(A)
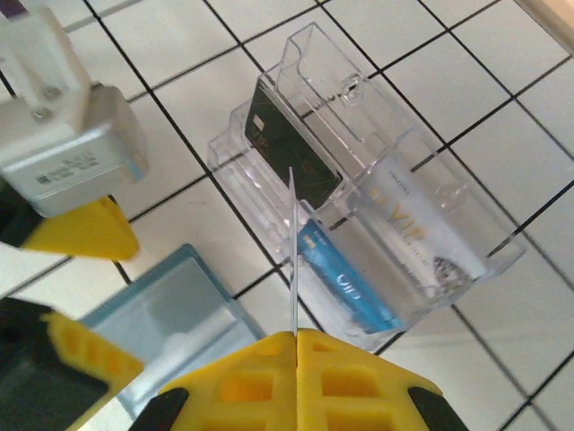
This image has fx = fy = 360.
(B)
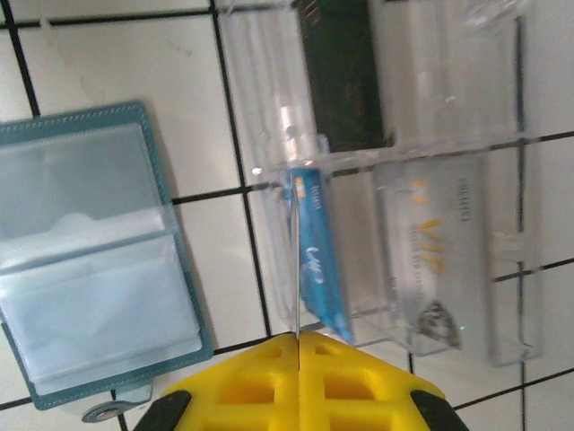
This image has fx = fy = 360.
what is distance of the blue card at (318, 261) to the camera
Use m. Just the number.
0.190

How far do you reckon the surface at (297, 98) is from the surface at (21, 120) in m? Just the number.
0.146

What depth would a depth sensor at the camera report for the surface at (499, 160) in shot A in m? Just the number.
0.334

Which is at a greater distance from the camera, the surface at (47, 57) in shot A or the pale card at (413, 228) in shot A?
pale card at (413, 228) in shot A

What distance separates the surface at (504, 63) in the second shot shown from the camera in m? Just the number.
0.237

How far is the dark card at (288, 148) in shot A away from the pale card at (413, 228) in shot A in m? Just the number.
0.100

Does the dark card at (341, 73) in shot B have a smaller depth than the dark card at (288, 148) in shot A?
yes

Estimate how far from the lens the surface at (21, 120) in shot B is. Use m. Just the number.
0.177

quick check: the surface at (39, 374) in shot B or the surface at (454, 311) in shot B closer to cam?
surface at (454, 311) in shot B

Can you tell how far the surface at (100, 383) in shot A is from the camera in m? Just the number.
0.135

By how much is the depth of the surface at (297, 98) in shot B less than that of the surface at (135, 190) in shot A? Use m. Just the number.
0.084

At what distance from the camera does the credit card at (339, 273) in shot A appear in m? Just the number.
0.253

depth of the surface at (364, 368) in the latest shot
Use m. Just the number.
0.070

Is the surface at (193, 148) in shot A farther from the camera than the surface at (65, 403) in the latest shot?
yes

